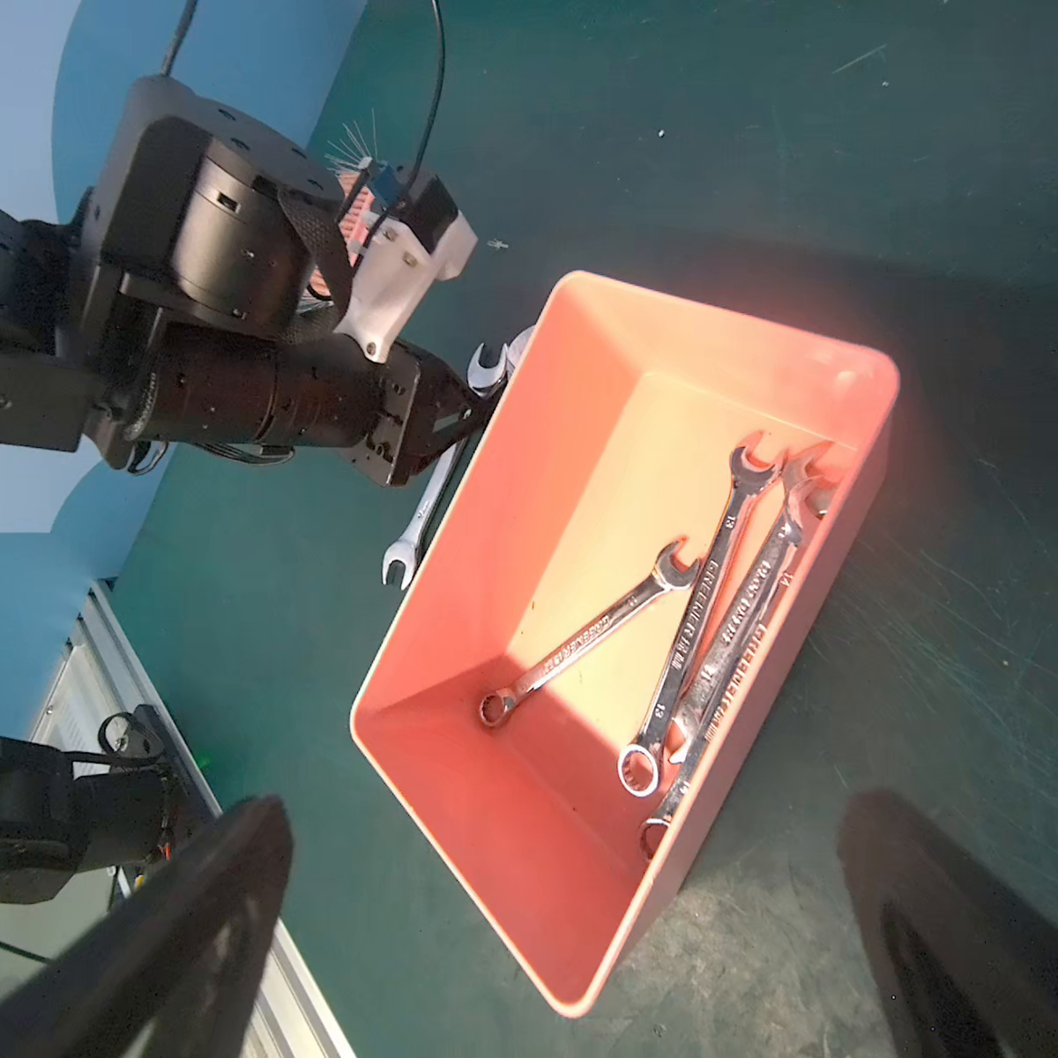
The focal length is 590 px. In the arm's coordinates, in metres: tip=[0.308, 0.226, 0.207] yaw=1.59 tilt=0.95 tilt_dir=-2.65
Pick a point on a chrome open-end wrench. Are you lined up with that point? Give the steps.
Chrome open-end wrench: pixel (747, 619)
Spot straight below the gripper: (795, 787)
Offset right in the picture ≈ -0.012 m
Offset up in the picture ≈ 0.066 m
Picture right, in the arm's axes = (cos(yaw), sin(yaw)) = (cos(1.59), sin(1.59)) = (-0.019, 1.000)
Picture up, in the arm's axes = (-sin(yaw), cos(yaw)) = (-1.000, -0.019)
Move = offset right × picture right + offset up × picture up = -0.012 × (-0.019, 1.000) + 0.066 × (-1.000, -0.019) = (-0.066, -0.013) m
Goal = tip + move = (0.308, 0.226) + (-0.066, -0.013) = (0.242, 0.213) m
Length of the move = √((-0.066)² + (-0.013)²) = 0.067 m
Lined up (within 0.02 m)? 0.067 ≥ 0.02, so no
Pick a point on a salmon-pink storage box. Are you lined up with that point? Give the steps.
Salmon-pink storage box: pixel (647, 380)
Spot straight below the gripper: (795, 787)
Offset right in the picture ≈ -0.052 m
Offset up in the picture ≈ 0.196 m
Picture right, in the arm's axes = (cos(yaw), sin(yaw)) = (cos(1.59), sin(1.59)) = (-0.019, 1.000)
Picture up, in the arm's axes = (-sin(yaw), cos(yaw)) = (-1.000, -0.019)
Move = offset right × picture right + offset up × picture up = -0.052 × (-0.019, 1.000) + 0.196 × (-1.000, -0.019) = (-0.195, -0.056) m
Goal = tip + move = (0.308, 0.226) + (-0.195, -0.056) = (0.113, 0.170) m
Length of the move = √((-0.195)² + (-0.056)²) = 0.203 m
Lined up (within 0.02 m)? 0.203 ≥ 0.02, so no
